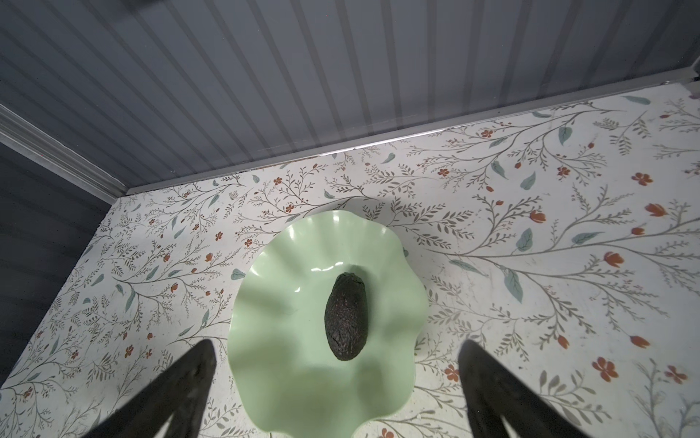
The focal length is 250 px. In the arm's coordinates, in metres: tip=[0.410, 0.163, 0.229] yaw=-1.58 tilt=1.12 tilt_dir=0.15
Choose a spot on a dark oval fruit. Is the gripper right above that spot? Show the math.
Dark oval fruit: pixel (346, 318)
Going straight down, the gripper lands at: (391, 382)
Offset right in the image ≈ -0.043 m
Offset up in the image ≈ 0.056 m
Image right, in the arm's axes = (cos(yaw), sin(yaw)) = (cos(-1.58), sin(-1.58)) = (-0.009, -1.000)
Image up, in the arm's axes = (-sin(yaw), cos(yaw)) = (1.000, -0.009)
Move = offset right × image right + offset up × image up = -0.043 × (-0.009, -1.000) + 0.056 × (1.000, -0.009) = (0.056, 0.042) m
Goal = tip + move = (0.410, 0.163) + (0.056, 0.042) = (0.466, 0.205) m
Distance to move = √(0.056² + 0.042²) = 0.070 m
Lined up (within 0.02 m)? 0.070 ≥ 0.02, so no
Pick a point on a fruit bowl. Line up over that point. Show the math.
Fruit bowl: pixel (310, 394)
Going straight down, the gripper lands at: (391, 382)
Offset right in the image ≈ -0.093 m
Offset up in the image ≈ -0.007 m
Image right, in the arm's axes = (cos(yaw), sin(yaw)) = (cos(-1.58), sin(-1.58)) = (-0.009, -1.000)
Image up, in the arm's axes = (-sin(yaw), cos(yaw)) = (1.000, -0.009)
Move = offset right × image right + offset up × image up = -0.093 × (-0.009, -1.000) + (-0.007) × (1.000, -0.009) = (-0.006, 0.093) m
Goal = tip + move = (0.410, 0.163) + (-0.006, 0.093) = (0.404, 0.256) m
Distance to move = √((-0.006)² + 0.093²) = 0.093 m
Lined up to begin with (within 0.02 m)? 0.093 ≥ 0.02, so no
